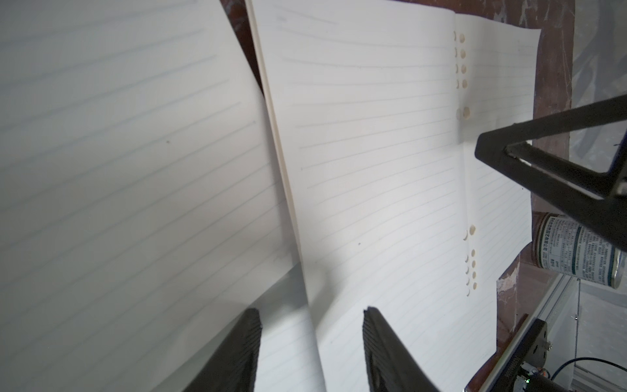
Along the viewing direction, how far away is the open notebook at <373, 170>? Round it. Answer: 12 cm.
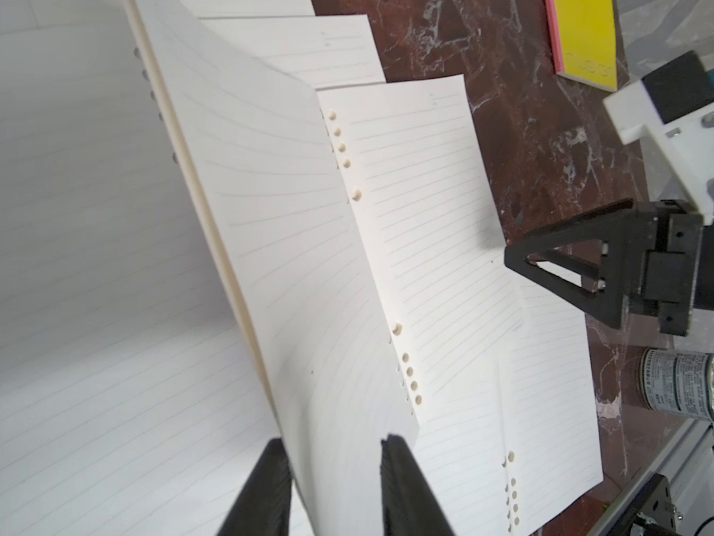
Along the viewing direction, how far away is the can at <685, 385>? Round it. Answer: 43 cm.
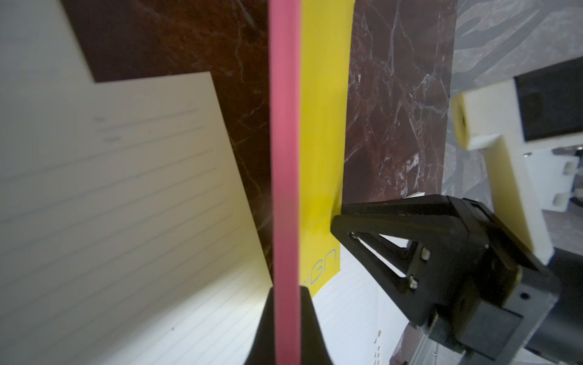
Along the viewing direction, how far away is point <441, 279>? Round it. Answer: 12 cm.
